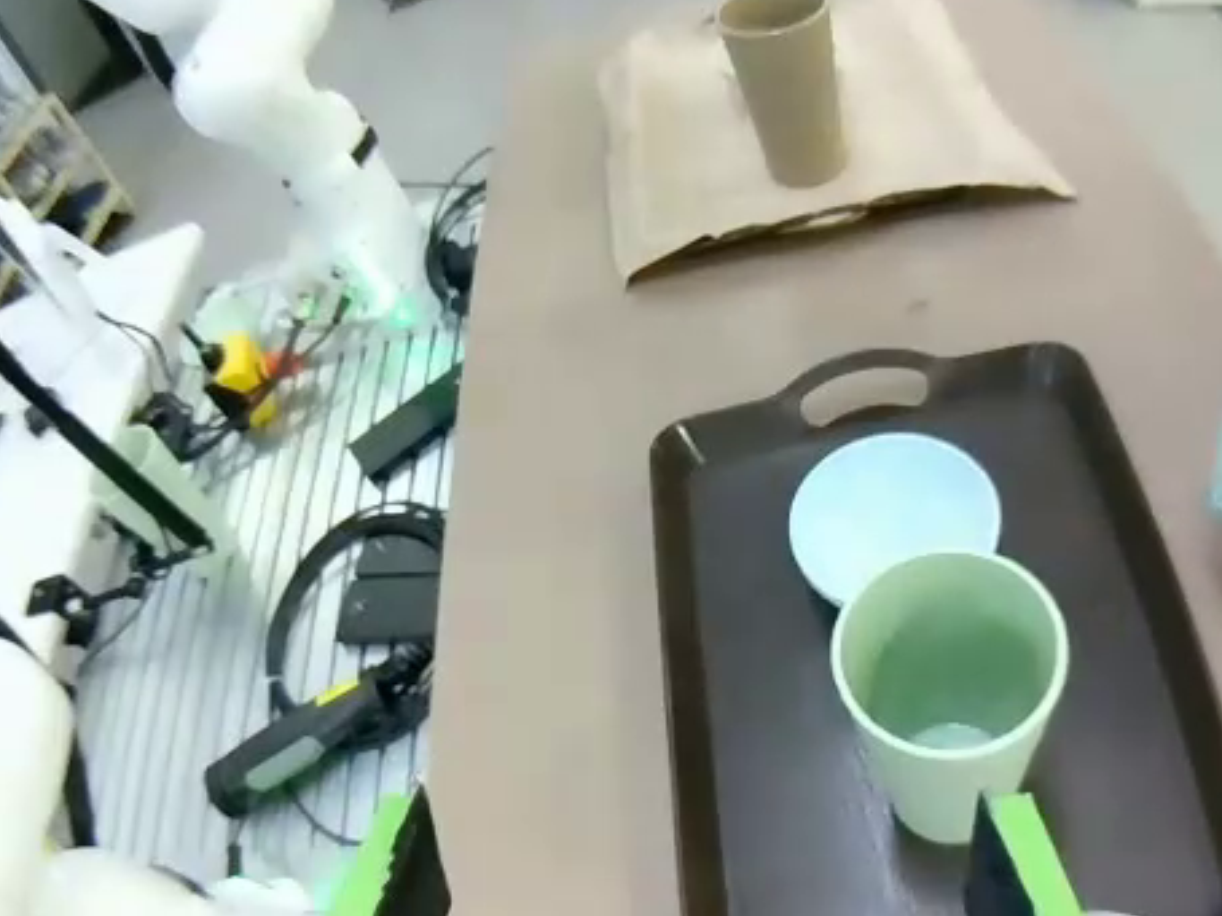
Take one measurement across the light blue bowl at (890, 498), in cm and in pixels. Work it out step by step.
Physical size ~ 11.6 cm
Opposite edges: (789, 543), (987, 474)
Size in the image = sqrt((987 - 789)**2 + (543 - 474)**2) = 210 px
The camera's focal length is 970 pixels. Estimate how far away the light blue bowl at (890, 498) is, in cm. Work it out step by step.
Distance = focal length * physical size / size in the image = 970 * 11.6 / 210 = 53.6 cm
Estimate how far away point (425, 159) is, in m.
2.768
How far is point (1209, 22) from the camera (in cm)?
201.9
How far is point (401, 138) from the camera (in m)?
2.898
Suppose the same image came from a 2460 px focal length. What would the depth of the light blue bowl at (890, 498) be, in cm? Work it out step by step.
Distance = focal length * physical size / size in the image = 2460 * 11.6 / 210 = 135.9 cm
